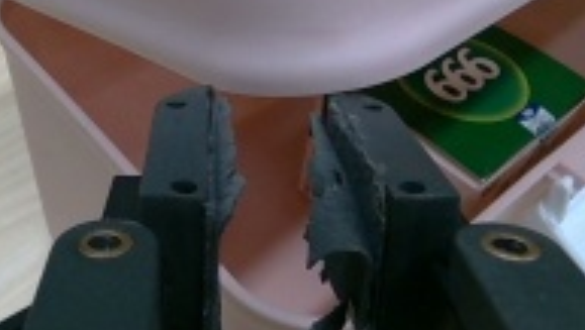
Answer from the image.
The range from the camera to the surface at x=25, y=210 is 297 millimetres.
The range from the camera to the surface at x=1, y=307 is 264 millimetres.
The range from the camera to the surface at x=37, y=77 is 177 millimetres.
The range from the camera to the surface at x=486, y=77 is 278 millimetres.
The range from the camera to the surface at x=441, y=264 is 80 millimetres.
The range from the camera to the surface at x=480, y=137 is 255 millimetres.
